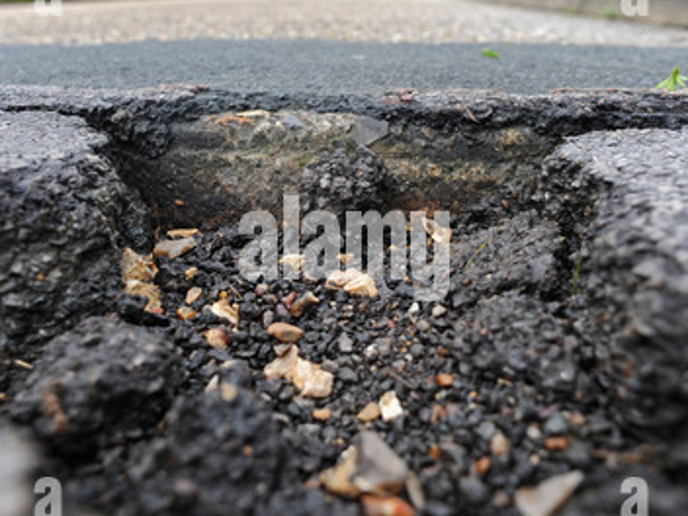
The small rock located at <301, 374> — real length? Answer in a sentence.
Along its longest axis, the small rock located at <301, 374> measures 25 mm.
